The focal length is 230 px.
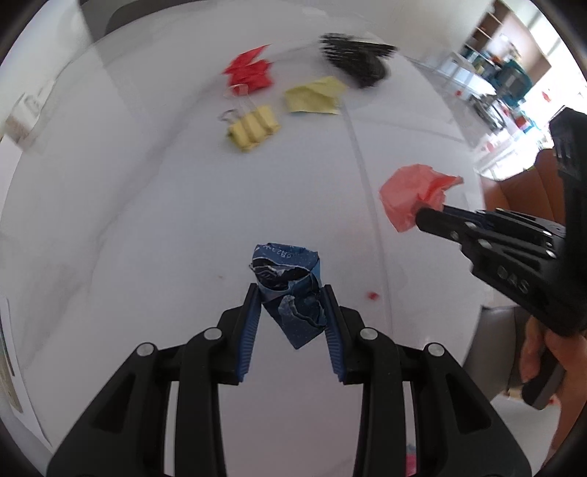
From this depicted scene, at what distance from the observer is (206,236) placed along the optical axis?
0.637ft

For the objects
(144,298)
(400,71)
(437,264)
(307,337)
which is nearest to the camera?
(307,337)

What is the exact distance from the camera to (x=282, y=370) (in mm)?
171

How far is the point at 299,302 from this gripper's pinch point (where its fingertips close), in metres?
0.022

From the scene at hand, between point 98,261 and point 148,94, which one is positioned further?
point 148,94

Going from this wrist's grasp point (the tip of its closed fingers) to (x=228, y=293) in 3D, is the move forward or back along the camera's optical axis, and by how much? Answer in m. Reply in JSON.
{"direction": "forward", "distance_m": 0.053}

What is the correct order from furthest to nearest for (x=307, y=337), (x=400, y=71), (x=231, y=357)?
(x=400, y=71)
(x=307, y=337)
(x=231, y=357)

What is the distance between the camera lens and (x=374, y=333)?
0.239 feet

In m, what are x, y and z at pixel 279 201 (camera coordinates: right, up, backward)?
(-0.009, 0.036, -0.210)

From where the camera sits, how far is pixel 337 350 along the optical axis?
0.244 ft

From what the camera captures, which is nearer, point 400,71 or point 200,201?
point 200,201

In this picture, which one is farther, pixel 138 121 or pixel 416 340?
pixel 138 121

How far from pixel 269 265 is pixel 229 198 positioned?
0.397 feet

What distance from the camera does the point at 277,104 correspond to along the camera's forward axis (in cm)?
24.3

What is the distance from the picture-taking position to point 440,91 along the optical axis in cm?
156.5

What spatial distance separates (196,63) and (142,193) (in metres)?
0.246

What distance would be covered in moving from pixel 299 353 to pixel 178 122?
0.933 feet

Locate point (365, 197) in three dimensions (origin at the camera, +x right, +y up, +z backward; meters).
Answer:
(0.079, 0.043, -0.220)

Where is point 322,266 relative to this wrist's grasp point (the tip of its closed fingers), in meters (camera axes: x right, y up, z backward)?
(0.030, 0.011, -0.067)

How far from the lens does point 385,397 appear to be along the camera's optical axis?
0.045 metres

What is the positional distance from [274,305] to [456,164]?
33.2 centimetres

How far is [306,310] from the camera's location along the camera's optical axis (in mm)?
109

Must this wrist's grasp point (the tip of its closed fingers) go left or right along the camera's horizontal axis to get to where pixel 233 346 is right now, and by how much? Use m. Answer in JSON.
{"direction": "left", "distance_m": 0.019}

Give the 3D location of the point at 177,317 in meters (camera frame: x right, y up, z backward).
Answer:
(-0.099, -0.069, -0.173)

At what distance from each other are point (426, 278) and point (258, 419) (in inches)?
8.58

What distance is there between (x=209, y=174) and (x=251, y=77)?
0.131 metres

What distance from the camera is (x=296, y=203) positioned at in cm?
21.1
